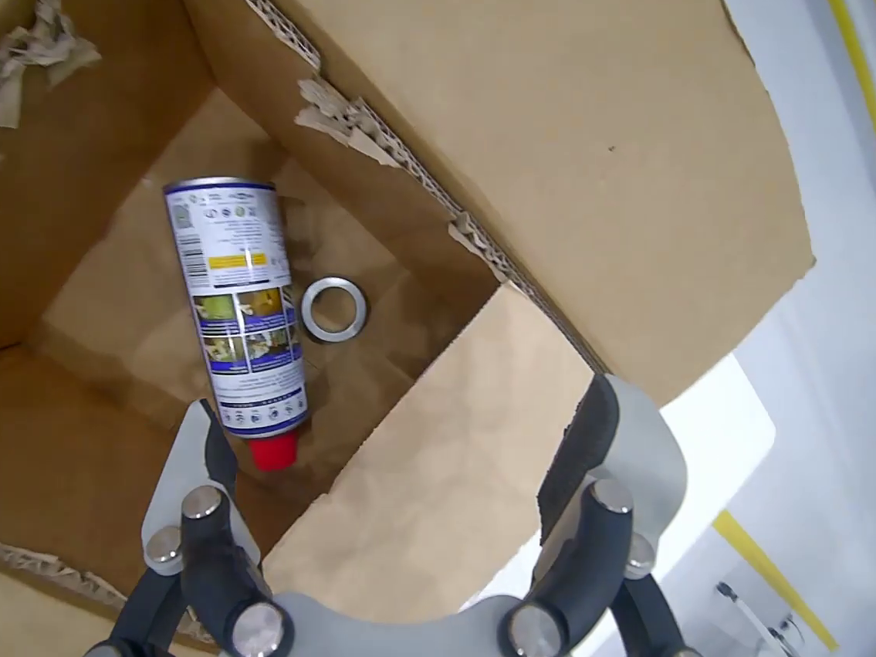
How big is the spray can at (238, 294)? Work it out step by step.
Physical size: about 20.0 cm
Opposite edges: (216, 177), (273, 469)
Size in the image = sqrt((273 - 216)^2 + (469 - 177)^2) = 298 px
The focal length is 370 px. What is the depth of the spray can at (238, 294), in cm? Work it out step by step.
Distance = focal length * physical size / size in the image = 370 * 20.0 / 298 = 24.8 cm
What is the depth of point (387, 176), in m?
0.17
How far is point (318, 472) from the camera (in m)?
0.34
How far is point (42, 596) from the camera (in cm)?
14.5
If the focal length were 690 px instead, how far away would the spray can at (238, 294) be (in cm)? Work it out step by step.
Distance = focal length * physical size / size in the image = 690 * 20.0 / 298 = 46.3 cm
